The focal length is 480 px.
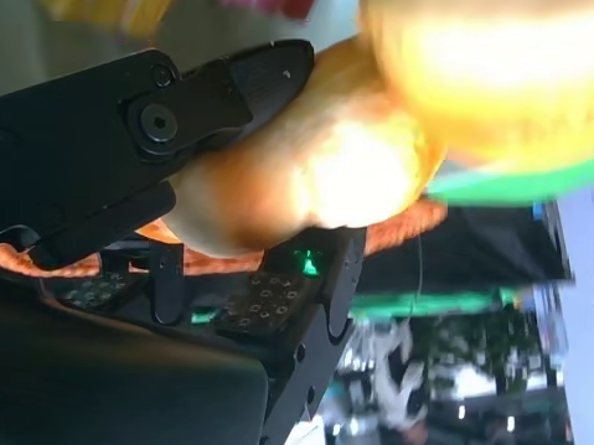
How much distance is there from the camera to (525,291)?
1.114 meters

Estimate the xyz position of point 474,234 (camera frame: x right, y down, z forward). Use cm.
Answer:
(37.8, 2.7, 104.3)

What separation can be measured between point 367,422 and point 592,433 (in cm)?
199.4

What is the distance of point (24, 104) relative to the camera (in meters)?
0.067

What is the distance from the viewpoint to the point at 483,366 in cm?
433.9

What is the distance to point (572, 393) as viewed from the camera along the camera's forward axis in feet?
8.372

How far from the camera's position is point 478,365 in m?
4.330

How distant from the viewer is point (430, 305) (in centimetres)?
105.3

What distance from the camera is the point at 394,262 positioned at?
985 millimetres

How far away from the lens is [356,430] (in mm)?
1104

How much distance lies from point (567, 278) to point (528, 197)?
0.571m

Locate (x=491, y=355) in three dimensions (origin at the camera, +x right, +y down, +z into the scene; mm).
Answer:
(1757, 1202, 4365)

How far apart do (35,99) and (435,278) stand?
993 mm

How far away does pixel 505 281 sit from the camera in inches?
40.95

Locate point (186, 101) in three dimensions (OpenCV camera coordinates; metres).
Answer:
(-0.019, -0.021, 0.083)
